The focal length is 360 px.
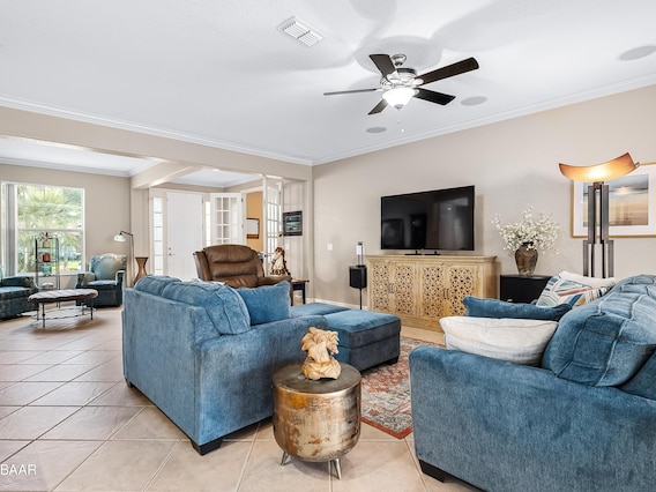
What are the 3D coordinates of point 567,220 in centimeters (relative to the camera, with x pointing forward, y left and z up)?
(396, -254, 28)

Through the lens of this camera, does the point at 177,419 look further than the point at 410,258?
No

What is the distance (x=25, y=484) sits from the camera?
167 cm

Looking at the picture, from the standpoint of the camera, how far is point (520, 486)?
4.63ft

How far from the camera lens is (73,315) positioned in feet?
18.1

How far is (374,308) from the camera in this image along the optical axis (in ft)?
17.1

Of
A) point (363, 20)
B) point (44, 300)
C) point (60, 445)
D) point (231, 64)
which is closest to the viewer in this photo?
point (60, 445)

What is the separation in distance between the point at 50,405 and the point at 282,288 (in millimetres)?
1861

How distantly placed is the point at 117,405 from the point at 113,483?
930mm

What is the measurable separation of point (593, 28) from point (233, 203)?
21.1 ft

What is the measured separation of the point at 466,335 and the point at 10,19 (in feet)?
11.1

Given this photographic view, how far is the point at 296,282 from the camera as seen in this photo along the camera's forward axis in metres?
5.82

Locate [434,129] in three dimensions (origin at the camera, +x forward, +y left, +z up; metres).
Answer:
(4.91, -1.42, 1.55)

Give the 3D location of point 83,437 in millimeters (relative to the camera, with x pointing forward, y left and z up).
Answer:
(2082, 1439, -1125)

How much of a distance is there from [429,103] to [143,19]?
284 centimetres

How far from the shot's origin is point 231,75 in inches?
128

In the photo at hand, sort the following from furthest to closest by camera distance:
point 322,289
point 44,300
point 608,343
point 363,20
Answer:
point 322,289 > point 44,300 > point 363,20 > point 608,343

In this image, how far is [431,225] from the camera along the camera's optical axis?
4.85 meters

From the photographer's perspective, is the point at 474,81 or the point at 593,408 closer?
the point at 593,408

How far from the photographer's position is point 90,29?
2.48m

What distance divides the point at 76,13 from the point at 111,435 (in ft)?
8.74

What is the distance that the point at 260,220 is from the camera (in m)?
9.12
